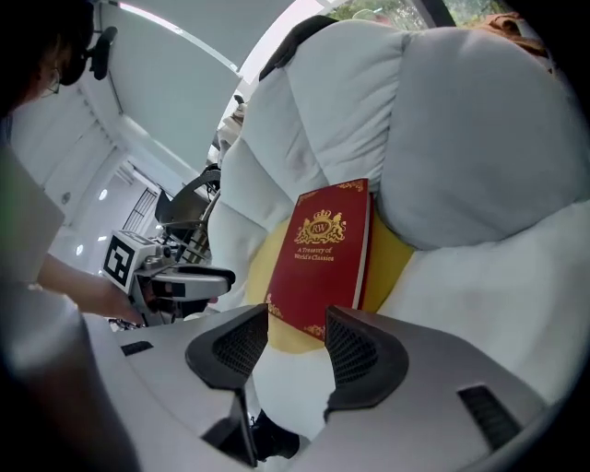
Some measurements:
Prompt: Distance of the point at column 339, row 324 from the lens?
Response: 8.7 cm

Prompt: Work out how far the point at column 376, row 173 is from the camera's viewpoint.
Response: 21.6 cm

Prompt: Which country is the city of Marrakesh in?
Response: Morocco

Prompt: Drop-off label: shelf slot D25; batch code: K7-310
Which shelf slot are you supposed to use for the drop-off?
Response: The drop-off goes in shelf slot D25.

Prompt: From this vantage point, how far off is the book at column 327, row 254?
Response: 21.4 cm

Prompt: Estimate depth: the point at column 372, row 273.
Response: 19.9 cm

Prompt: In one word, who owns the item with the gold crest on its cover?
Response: Unknown

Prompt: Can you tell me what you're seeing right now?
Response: I see a red hardcover book with gold decoration resting on a puffy white and yellow cushion between my gripper's jaws, with another device held at the left.

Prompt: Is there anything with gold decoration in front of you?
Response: Yes, there is.

